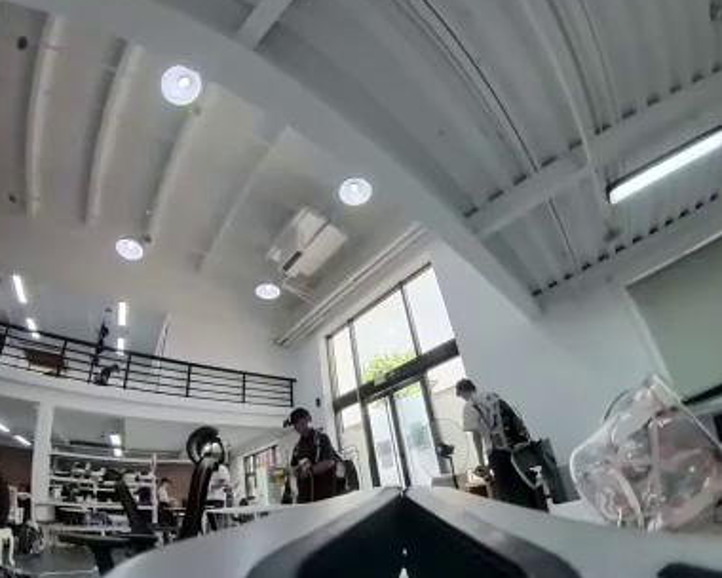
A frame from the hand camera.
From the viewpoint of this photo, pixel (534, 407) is 3.01 metres away.
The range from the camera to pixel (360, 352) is 6.41 metres.
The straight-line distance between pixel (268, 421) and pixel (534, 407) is 5.61 metres.
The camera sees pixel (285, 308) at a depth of 7.97 metres.
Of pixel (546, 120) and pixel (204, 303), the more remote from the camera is pixel (204, 303).
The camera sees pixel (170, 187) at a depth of 5.02 metres.
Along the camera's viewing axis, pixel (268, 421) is 6.09 metres out.
